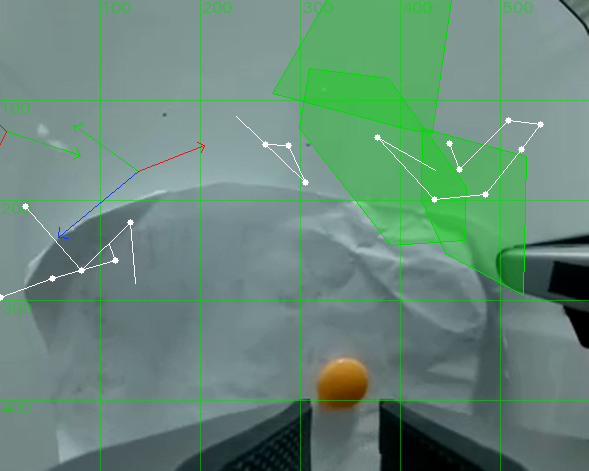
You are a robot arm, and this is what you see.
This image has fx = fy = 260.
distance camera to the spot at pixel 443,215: 0.15 metres.
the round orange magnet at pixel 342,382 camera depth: 0.12 metres.
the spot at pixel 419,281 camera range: 0.14 metres.
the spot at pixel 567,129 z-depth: 0.20 metres.
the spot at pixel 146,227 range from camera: 0.13 metres.
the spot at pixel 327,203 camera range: 0.14 metres.
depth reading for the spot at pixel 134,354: 0.12 metres.
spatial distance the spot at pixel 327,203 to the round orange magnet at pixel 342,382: 0.10 metres.
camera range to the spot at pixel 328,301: 0.13 metres.
